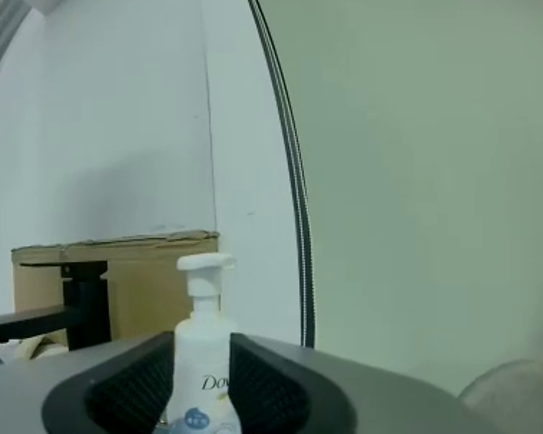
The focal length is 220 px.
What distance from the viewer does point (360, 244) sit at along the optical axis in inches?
16.59

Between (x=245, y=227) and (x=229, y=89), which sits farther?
(x=229, y=89)

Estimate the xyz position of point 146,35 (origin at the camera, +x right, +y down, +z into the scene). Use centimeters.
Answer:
(-26.4, -45.6, 38.2)

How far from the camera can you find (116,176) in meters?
0.318

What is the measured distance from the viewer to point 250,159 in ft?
0.853

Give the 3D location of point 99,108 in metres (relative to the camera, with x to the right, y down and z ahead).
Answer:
(-0.368, -0.262, 0.360)

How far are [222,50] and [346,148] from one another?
297 millimetres

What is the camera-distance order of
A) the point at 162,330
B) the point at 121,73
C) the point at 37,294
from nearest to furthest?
the point at 162,330
the point at 37,294
the point at 121,73

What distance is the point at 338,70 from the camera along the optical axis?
484 mm

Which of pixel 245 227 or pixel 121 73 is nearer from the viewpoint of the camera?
pixel 245 227

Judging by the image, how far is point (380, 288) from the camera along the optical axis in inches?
15.91

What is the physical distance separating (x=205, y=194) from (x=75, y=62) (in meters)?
0.721

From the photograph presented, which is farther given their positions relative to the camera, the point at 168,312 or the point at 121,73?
the point at 121,73

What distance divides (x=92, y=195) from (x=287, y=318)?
0.402 m

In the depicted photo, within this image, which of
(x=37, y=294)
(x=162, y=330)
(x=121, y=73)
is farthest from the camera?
(x=121, y=73)

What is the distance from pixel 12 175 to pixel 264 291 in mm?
918

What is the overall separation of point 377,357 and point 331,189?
0.340m

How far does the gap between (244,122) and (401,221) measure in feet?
1.138

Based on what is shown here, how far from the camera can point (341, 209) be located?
17.12 inches

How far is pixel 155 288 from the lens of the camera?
23.4 cm

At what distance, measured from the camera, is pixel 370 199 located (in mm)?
432

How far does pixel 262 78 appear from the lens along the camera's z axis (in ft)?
0.902

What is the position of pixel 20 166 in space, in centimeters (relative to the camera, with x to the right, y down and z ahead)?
(-79.0, -19.2, 39.5)
